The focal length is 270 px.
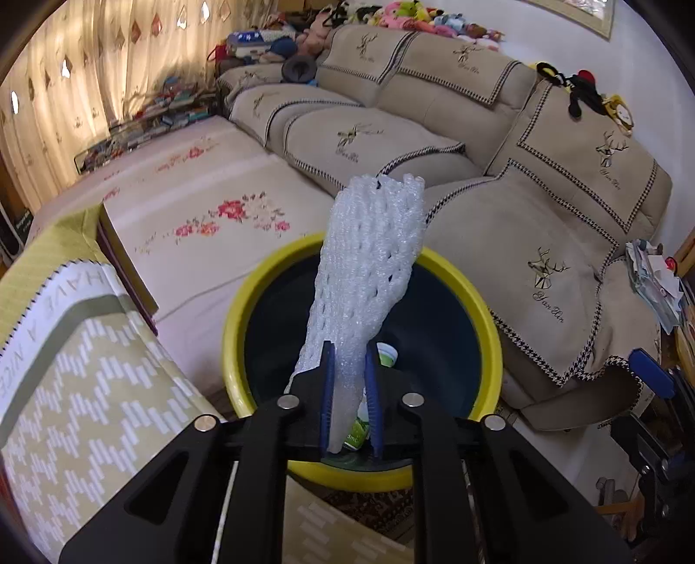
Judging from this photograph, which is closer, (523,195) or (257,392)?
(257,392)

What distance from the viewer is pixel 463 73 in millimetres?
829

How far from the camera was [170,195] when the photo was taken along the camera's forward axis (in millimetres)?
1002

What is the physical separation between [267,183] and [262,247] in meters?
0.396

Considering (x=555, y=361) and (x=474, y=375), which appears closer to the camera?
(x=474, y=375)

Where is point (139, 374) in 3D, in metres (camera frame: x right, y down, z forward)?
(-0.120, 0.052, 0.115)

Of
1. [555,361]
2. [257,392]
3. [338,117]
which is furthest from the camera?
[338,117]

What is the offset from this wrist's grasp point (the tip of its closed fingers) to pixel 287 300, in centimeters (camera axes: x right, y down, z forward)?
(-5.5, -2.1, 12.4)

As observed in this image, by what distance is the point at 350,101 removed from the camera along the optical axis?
1.261m

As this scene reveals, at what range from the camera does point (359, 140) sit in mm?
827

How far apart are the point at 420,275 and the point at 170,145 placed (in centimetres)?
187.9

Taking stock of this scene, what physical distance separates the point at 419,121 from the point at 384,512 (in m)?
1.554

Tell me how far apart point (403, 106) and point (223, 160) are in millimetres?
974

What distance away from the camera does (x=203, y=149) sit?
1281mm

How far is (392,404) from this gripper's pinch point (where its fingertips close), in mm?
56

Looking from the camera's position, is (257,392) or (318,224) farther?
(318,224)

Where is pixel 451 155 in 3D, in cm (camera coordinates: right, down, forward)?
(40.7, -49.6, 87.1)

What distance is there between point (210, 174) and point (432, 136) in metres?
1.042

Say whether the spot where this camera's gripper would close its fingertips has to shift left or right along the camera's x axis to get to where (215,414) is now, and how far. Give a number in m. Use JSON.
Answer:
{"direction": "left", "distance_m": 0.074}

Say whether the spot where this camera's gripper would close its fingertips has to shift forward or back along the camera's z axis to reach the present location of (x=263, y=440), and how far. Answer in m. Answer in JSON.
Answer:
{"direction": "back", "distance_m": 0.072}

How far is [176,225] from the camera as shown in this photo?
89.1 centimetres

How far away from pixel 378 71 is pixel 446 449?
1647mm

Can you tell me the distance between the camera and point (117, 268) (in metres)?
0.283

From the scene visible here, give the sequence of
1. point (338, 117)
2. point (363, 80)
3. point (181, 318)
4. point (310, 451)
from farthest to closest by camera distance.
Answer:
point (363, 80), point (338, 117), point (181, 318), point (310, 451)

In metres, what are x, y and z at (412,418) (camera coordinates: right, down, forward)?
(0.020, 0.039, 0.070)

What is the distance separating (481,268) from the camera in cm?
61.0

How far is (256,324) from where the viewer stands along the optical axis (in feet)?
0.712
